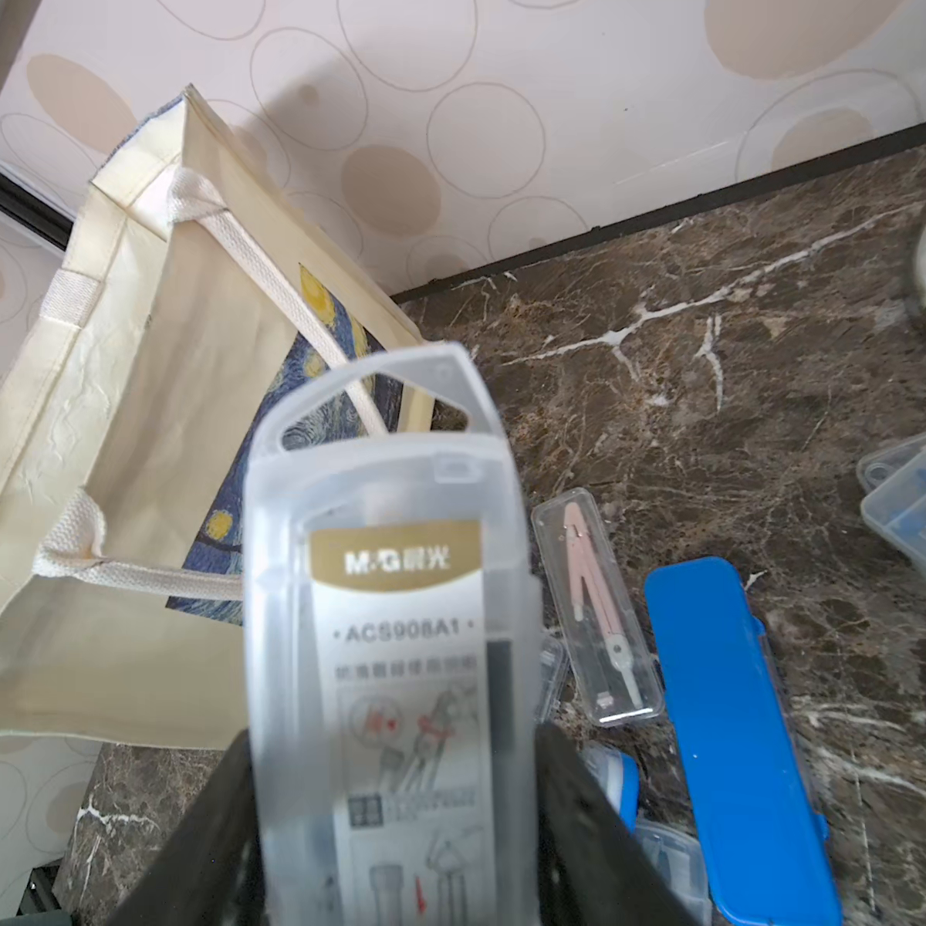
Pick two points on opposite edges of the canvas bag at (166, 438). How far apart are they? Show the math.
Physical size ≈ 31.5 cm
Opposite edges: (31, 733), (280, 191)
Size in the image = √((280 − 31)² + (733 − 191)²) = 596 px
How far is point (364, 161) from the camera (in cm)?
49.5
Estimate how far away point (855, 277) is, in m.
0.32
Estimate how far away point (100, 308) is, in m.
0.40
